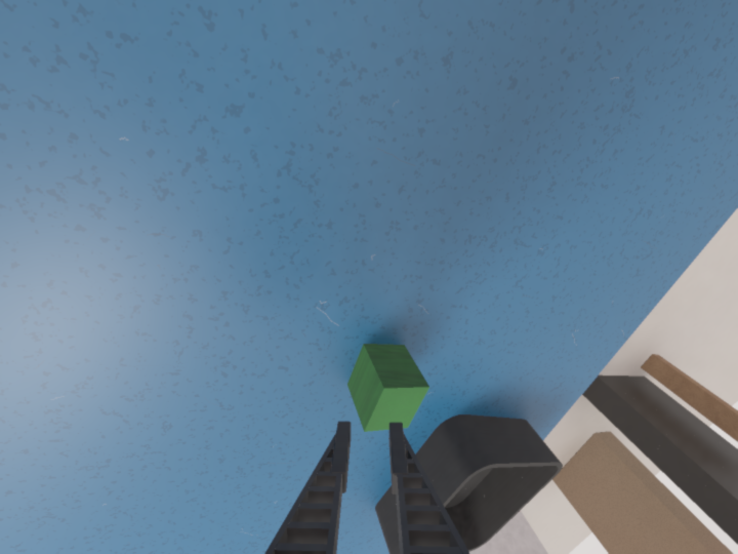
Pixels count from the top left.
teleop check: sideways distance from claw to the tray located at x=490, y=488? In millimeters, please. No need to be exact. Tell me briefly.
Roughly 104 millimeters to the right.

How do I reposition the tool tip sideways and up or down so it's aimed at the block located at x=385, y=386? In millimeters, please. No need to be exact. Tell me briefly.
Roughly 7 millimeters to the right and 12 millimeters up.

gap between jaw tips and point x=213, y=314? In millimeters, please. No need to be exact. Tell me briefly.
80 millimeters.

hmm, point x=131, y=426... left of my hand or right? Tell me briefly.
Left, I think.

Looking at the gripper, is point x=275, y=234 off to its left or its right? Tell me briefly.
Confirmed: left.

What advance is still needed to bring the fingertips level with the block located at x=385, y=386? In millimeters, please. No need to be exact. Answer in a sentence.
That'd be 14 millimeters.

Report the depth value at the tray located at x=490, y=488. In millimeters, please. No need to be exact. Answer in a sentence.
Its depth is about 304 millimeters.

